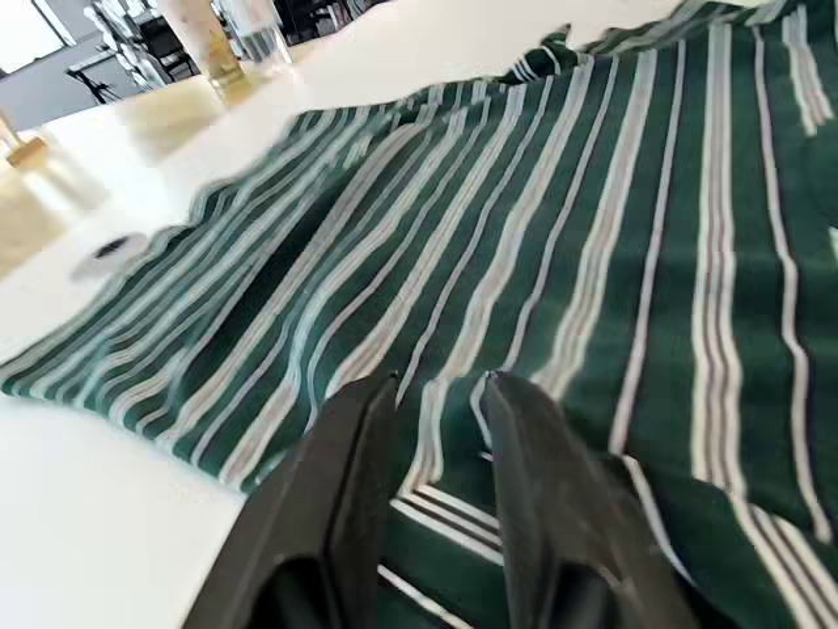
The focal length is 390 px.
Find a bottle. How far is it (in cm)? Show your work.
Pixel: (223, 71)
Edge pixels: (185, 49), (220, 26)
Size in the image = sqrt((220 - 185)^2 + (49 - 26)^2) = 42 px
Physical size: about 6.2 cm
Distance = focal length * physical size / size in the image = 390 * 6.2 / 42 = 57.6 cm
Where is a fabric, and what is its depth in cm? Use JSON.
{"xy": [597, 223], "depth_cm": 16.1}
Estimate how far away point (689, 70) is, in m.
0.22
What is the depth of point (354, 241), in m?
0.21
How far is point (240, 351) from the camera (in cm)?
17.7
